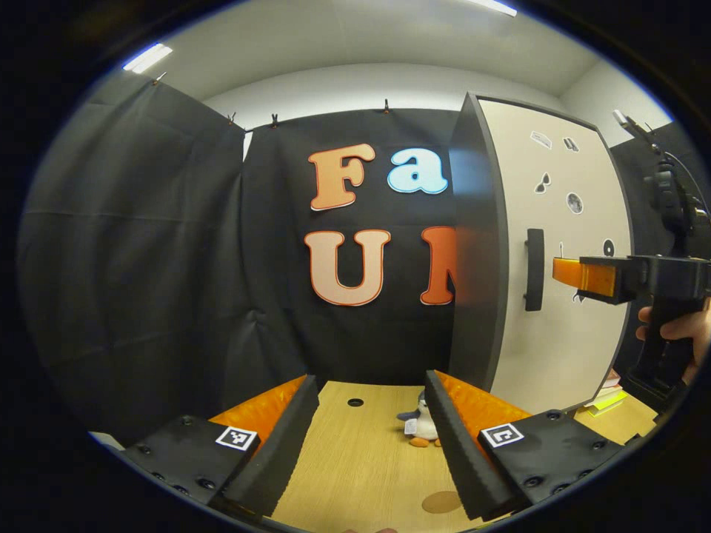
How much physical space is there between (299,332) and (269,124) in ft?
3.821

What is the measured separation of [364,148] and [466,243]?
2.217ft

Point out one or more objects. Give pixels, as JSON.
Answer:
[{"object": "white ceiling", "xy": [355, 37]}]

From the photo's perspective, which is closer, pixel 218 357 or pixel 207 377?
pixel 207 377

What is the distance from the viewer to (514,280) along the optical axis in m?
0.335

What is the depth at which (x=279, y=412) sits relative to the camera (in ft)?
0.322

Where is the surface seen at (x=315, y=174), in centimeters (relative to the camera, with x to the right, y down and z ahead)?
(-17.6, -44.9, 95.4)

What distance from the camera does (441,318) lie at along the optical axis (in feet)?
2.683

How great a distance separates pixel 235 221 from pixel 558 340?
1121 millimetres

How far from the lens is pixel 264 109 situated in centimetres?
99.3

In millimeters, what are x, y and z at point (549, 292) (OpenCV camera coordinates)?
(338, 51, 314)

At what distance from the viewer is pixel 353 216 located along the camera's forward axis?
909 millimetres

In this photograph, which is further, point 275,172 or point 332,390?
point 275,172

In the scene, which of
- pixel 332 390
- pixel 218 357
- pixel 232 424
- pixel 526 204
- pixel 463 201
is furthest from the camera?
pixel 332 390

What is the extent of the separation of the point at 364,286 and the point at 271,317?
1.411ft

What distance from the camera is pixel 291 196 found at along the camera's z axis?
0.968 metres

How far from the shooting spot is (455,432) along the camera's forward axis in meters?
0.072

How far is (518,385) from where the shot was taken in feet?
1.083
